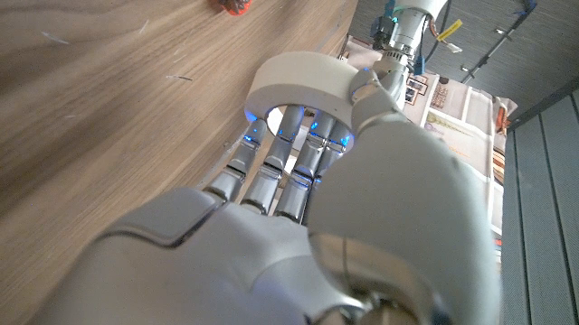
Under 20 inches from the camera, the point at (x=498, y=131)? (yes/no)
no
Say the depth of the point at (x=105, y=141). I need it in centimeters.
~19.5 centimeters
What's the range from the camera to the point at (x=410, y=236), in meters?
~0.046 meters
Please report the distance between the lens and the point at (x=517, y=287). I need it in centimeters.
~125.4 centimeters
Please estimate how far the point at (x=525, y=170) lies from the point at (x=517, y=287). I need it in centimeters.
~84.7 centimeters
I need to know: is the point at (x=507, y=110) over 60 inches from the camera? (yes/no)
no
